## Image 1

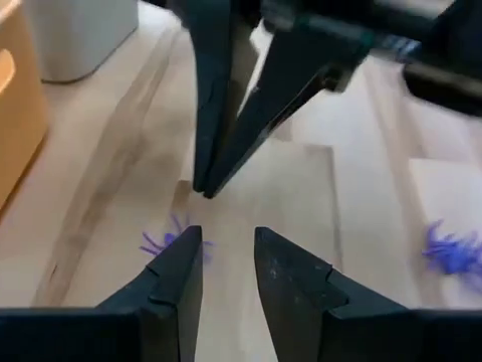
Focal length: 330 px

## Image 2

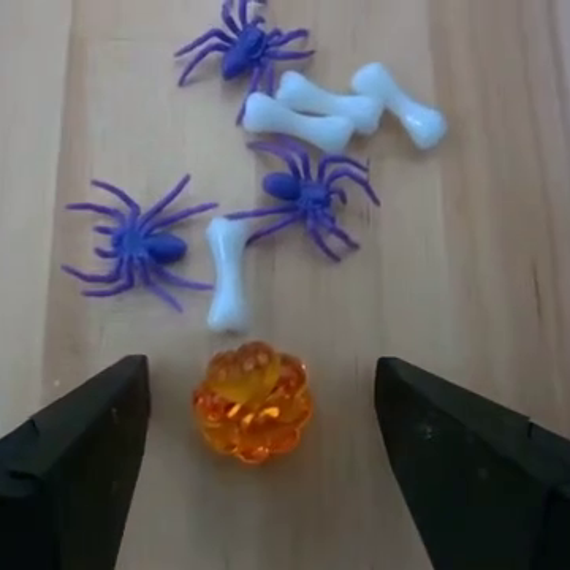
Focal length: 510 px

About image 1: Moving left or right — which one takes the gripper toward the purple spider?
right
